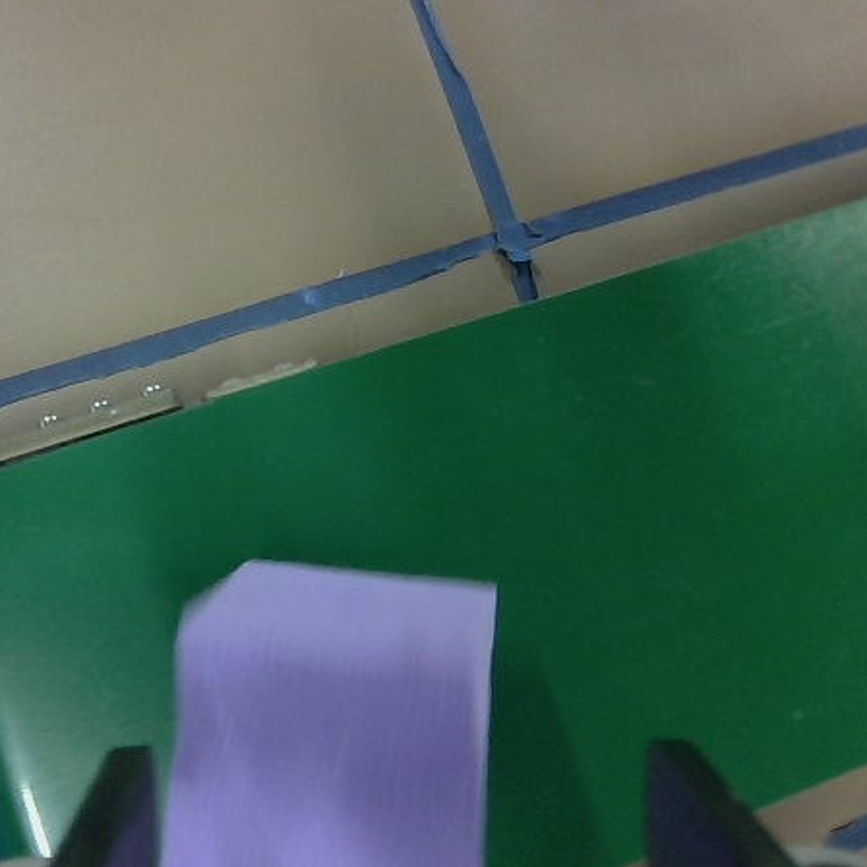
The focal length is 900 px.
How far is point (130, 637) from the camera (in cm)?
22.4
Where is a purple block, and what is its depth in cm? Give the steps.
Pixel: (329, 780)
Endpoints: (179, 736), (487, 750)
Apparent size = √((487 - 179)² + (750 - 736)²) = 308 px
Real size ≈ 7.2 cm
Depth = focal length · real size / apparent size = 900 · 7.2 / 308 = 21.0 cm
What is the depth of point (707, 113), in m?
0.338
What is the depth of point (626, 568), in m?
0.237
